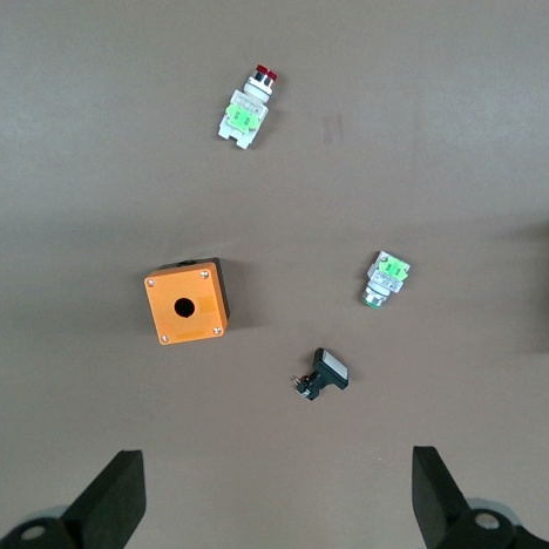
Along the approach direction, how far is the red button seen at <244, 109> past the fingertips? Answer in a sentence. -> Only counting the approach direction, the red button seen at <244, 109> is forward of the fingertip plane by 0.329 m.
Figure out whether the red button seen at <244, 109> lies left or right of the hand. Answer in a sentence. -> To reach the red button seen at <244, 109>, the hand has to go left.
